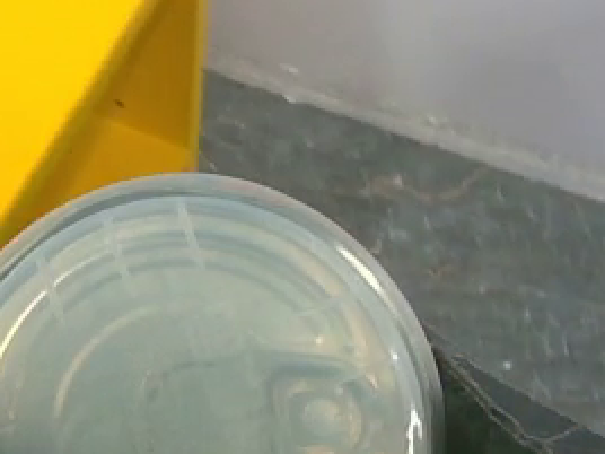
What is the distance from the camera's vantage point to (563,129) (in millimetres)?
680

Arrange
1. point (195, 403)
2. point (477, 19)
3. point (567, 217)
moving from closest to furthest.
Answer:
1. point (195, 403)
2. point (477, 19)
3. point (567, 217)

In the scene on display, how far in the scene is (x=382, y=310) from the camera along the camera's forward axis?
11.1cm

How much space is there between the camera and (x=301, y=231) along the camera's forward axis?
0.111m

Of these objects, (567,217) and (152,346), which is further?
(567,217)

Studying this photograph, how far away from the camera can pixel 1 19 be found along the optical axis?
0.287 metres

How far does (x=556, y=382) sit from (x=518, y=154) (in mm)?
181

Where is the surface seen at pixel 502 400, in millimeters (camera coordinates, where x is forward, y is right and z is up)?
(108, 24, -21)

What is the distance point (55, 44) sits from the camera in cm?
28.5

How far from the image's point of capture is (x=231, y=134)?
0.696 metres

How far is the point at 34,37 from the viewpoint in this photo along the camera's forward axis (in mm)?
285

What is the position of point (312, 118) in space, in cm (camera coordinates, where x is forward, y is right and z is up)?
(71.6, 0.7, 8.7)

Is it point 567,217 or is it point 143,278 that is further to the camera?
point 567,217

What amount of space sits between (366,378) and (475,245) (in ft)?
1.910

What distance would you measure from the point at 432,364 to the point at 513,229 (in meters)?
0.587

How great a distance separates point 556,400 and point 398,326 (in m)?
0.549

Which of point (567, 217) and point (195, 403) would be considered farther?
point (567, 217)

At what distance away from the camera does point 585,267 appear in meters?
0.682

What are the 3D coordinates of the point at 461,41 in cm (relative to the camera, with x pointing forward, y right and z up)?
(63.4, 10.9, 12.9)

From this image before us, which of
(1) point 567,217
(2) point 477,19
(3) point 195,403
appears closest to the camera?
(3) point 195,403

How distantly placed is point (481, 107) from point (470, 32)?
0.244 ft

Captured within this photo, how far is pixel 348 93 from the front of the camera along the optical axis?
27.95 inches

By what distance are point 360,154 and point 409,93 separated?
6.0cm
